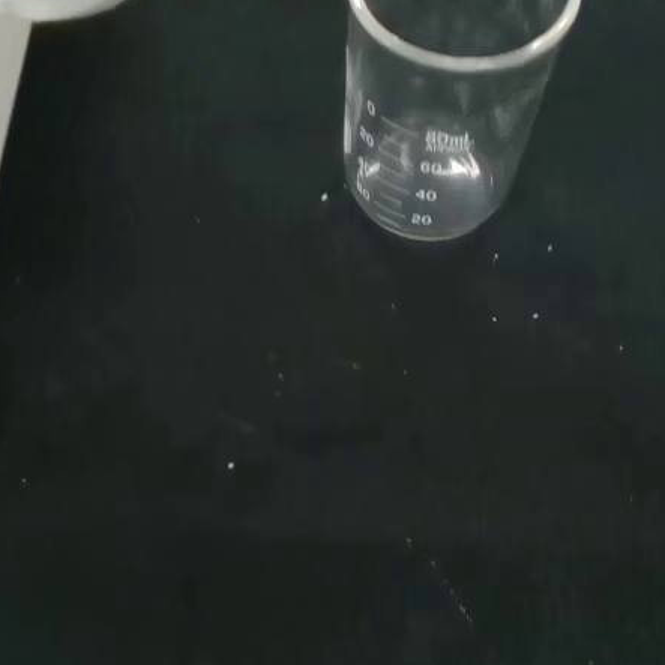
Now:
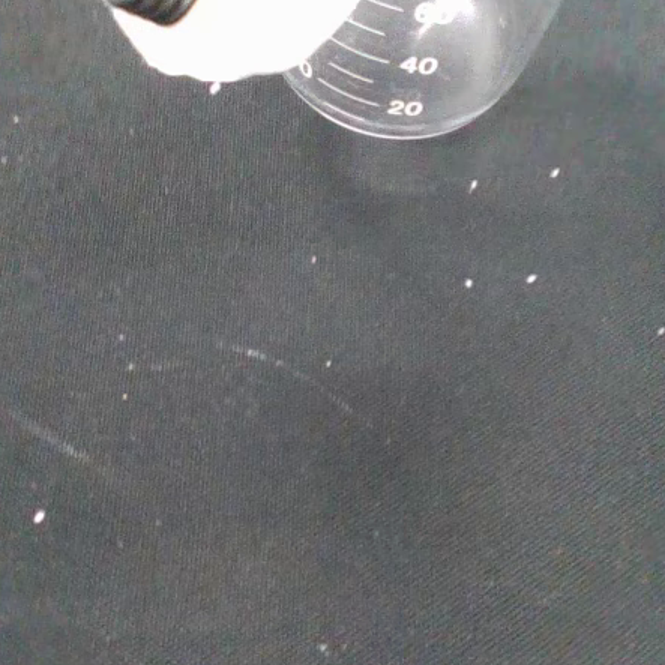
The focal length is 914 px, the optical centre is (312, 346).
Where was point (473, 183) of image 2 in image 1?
[495, 255]
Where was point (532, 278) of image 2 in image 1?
[535, 316]
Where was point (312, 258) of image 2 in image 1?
[393, 306]
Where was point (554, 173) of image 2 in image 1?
[549, 247]
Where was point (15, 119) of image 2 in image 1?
[199, 220]
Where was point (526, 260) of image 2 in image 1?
[531, 304]
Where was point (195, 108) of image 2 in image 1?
[313, 210]
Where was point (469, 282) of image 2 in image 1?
[494, 320]
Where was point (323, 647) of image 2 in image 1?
[409, 544]
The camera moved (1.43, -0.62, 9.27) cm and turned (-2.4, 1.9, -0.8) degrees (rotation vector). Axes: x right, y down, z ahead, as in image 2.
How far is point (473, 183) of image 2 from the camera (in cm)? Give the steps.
In image 1: (495, 255)
Lens distortion: small
With the camera's turn undone = (495, 255) rotated by (2.4, -1.9, 0.8) degrees = (466, 219)
Shift in y = 219 - 183 = 36 px
Pixels from centre = 219 - 346 = -127 px
Depth = (focal length * move down - pixels from centre * move ahead) / shift = (914 * (-0.62) - (-127) * 9.27) / 36 = (-566.68 - (-1177.29)) / 36 = 610.61 / 36 = 17.0 cm
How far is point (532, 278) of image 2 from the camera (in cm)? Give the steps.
In image 1: (535, 316)
Lens distortion: small
With the camera's turn undone = (535, 316) rotated by (2.4, -1.9, 0.8) degrees = (504, 281)
Shift in x = 504 - 532 = -28 px
Pixels from centre = 504 - 312 = 192 px
Depth = (focal length * move right - pixels from centre * move ahead) / shift = (914 * 1.43 - 192 * 9.27) / (-28) = (1307.02 - 1779.84) / (-28) = -472.82 / (-28) = 16.9 cm
